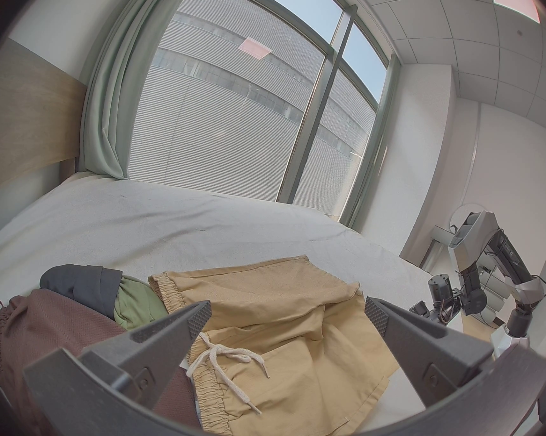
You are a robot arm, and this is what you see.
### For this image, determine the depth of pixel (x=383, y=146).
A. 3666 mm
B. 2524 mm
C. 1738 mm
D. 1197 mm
C

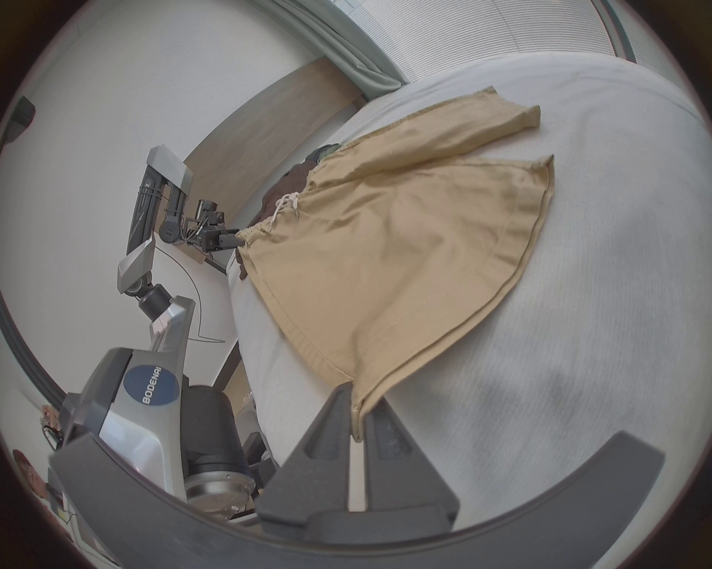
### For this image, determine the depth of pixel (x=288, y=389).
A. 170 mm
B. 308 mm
A

